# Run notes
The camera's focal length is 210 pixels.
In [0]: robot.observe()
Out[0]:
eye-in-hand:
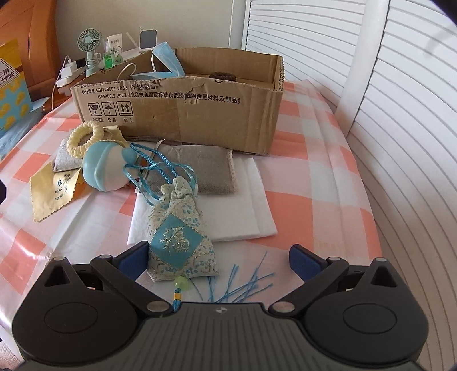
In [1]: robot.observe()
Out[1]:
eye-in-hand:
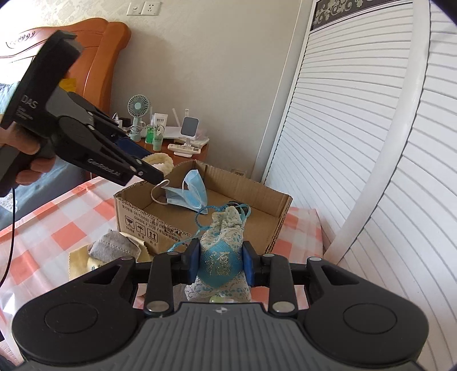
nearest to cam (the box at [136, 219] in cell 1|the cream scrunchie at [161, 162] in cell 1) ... the cream scrunchie
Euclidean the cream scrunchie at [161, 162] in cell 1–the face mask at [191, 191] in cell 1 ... 6 in
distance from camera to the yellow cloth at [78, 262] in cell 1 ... 11 in
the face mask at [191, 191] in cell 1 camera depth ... 16 in
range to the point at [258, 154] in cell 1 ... 45 in
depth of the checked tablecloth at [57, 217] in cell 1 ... 13 in
